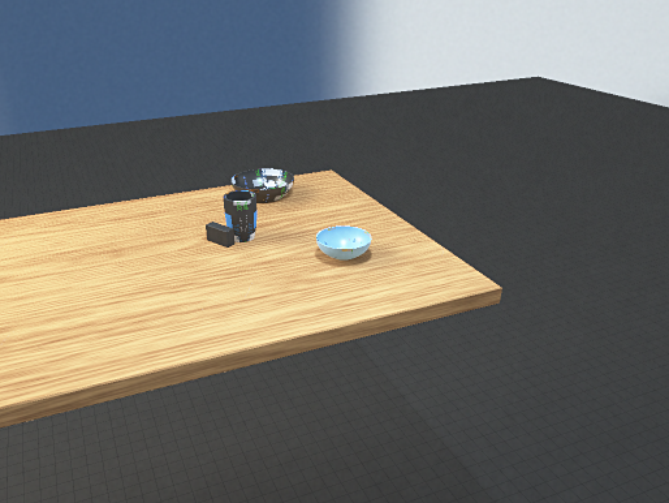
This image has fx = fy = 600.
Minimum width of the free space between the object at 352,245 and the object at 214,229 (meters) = 0.150 meters
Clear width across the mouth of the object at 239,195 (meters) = 0.049 meters
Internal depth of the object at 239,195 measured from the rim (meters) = 0.075 meters
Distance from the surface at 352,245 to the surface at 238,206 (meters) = 0.206 meters
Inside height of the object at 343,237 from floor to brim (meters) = 0.032 meters
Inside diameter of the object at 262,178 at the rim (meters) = 0.130 meters
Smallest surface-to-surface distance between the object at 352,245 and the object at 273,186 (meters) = 0.215 meters
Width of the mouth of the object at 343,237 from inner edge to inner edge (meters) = 0.089 meters
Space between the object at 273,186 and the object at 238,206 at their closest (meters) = 0.119 meters
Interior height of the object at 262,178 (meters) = 0.032 meters
